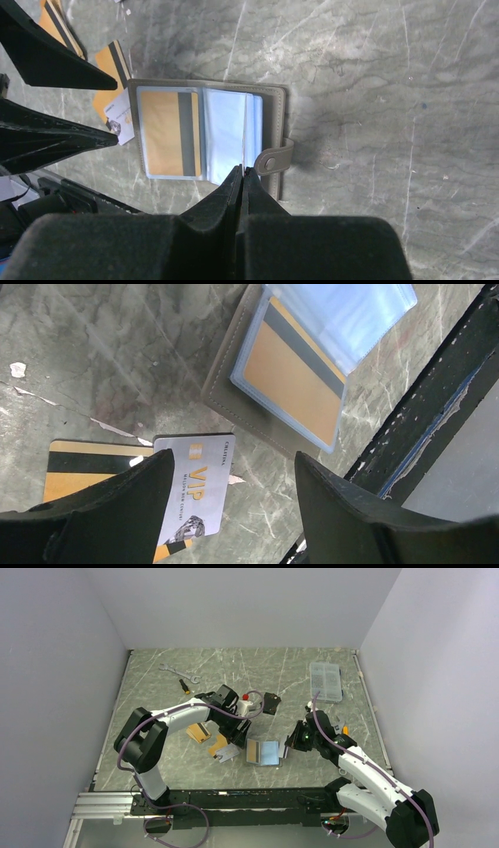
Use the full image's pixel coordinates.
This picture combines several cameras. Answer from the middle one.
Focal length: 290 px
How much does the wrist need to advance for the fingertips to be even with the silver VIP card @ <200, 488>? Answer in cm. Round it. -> 1
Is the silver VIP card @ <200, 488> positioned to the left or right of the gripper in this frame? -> left
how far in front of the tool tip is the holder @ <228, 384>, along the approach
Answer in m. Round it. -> 0.02
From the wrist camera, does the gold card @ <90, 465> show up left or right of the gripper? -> left
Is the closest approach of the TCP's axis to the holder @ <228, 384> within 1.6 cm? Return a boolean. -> False
